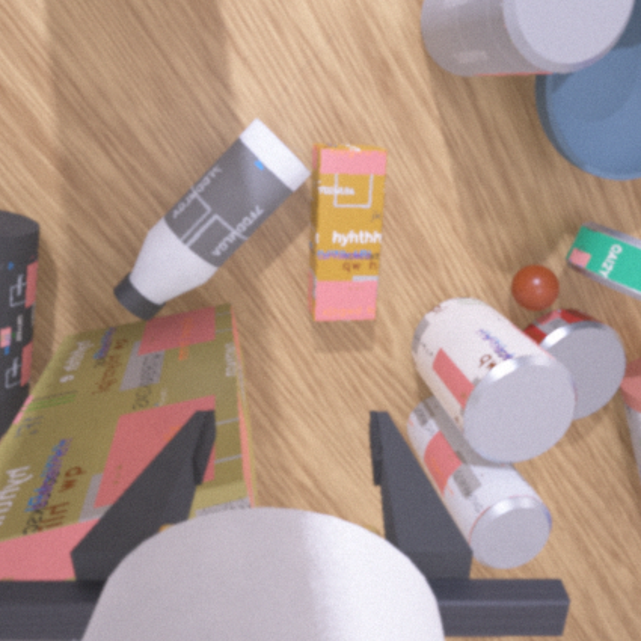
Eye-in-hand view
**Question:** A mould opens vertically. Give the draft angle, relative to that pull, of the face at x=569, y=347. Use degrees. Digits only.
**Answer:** 90

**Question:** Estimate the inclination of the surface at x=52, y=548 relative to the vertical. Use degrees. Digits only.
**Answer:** 90

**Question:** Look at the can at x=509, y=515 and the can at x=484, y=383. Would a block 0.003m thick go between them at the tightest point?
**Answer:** yes

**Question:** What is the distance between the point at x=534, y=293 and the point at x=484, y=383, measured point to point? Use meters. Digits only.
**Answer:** 0.106

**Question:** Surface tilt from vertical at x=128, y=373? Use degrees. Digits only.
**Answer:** 0

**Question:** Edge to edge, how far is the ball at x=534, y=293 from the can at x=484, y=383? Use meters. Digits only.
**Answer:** 0.015

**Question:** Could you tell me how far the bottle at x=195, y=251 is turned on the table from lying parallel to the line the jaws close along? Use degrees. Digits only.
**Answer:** 45

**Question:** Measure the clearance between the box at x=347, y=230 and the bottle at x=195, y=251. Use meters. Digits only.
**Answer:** 0.004

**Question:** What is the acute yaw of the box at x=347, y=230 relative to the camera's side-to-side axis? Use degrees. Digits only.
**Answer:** 88

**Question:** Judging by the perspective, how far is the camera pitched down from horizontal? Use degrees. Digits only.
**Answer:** 66

